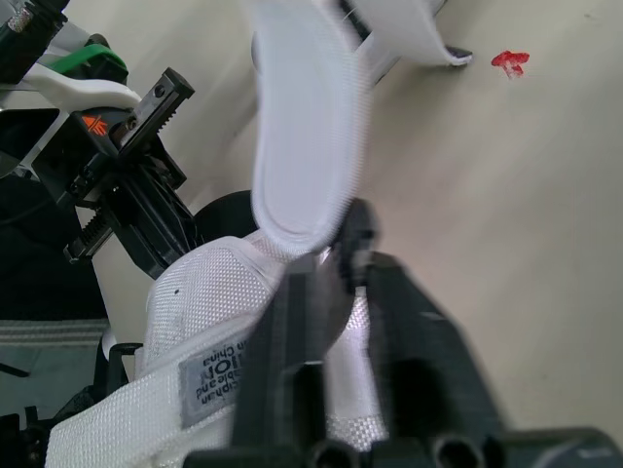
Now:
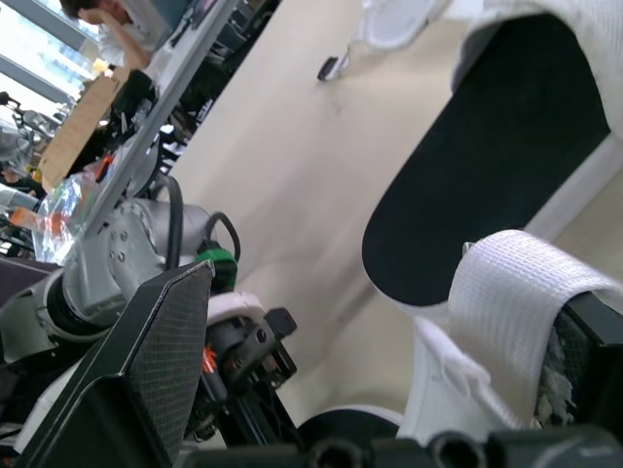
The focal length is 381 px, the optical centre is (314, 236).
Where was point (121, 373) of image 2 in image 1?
on the gripper
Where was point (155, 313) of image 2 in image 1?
on the gripper
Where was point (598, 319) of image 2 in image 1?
on the gripper
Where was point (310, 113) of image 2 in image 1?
out of view
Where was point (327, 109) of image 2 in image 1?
out of view
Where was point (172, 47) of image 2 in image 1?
out of view
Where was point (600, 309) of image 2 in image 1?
on the gripper
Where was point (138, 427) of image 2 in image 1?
on the gripper
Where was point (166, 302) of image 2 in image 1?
on the gripper
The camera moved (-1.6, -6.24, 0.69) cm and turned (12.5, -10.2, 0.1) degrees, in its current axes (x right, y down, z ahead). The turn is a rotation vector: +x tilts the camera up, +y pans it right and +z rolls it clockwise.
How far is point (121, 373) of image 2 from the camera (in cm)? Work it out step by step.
Same point in image 1: it moves with the camera, so can't triangulate
Depth by eye ≈ 5.9 cm
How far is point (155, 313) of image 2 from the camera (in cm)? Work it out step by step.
Same point in image 1: it moves with the camera, so can't triangulate
Depth by eye ≈ 7.0 cm
